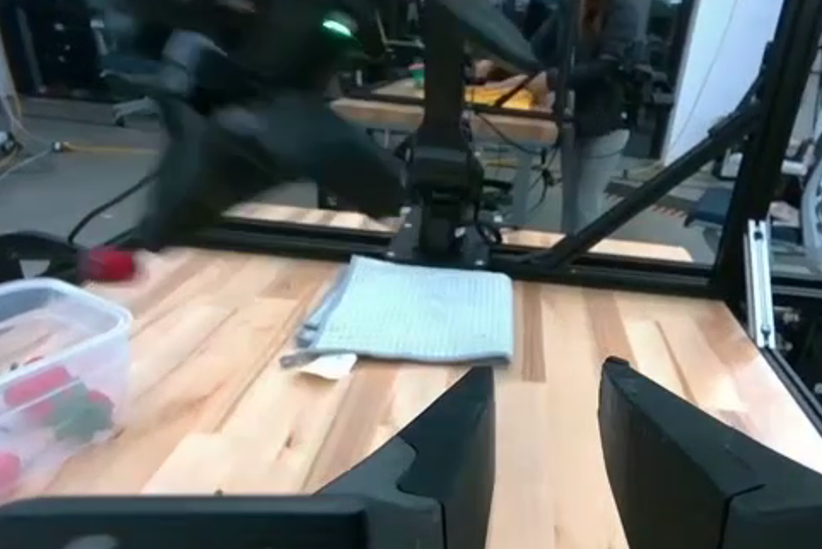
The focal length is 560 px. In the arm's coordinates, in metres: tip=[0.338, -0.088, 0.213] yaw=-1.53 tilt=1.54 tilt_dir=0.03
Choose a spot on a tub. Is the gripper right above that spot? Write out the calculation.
Tub: at (26, 380)
Going straight down, the gripper lands: below the picture
Gap right in the picture: about -0.266 m
Gap up in the picture: about 0.183 m
Picture right, in the arm's axes = (cos(yaw), sin(yaw)) = (cos(-1.53), sin(-1.53)) = (0.041, -0.999)
Picture up, in the arm's axes = (-sin(yaw), cos(yaw)) = (0.999, 0.041)
Move = gap right * picture right + gap up * picture up = -0.266 * (0.041, -0.999) + 0.183 * (0.999, 0.041) = (0.172, 0.273) m
Goal = tip + move = (0.338, -0.088) + (0.172, 0.273) = (0.510, 0.185) m
Length of the move = sqrt(0.172^2 + 0.273^2) = 0.323 m
Lined up (within 0.02 m)? 0.323 >= 0.02, so no
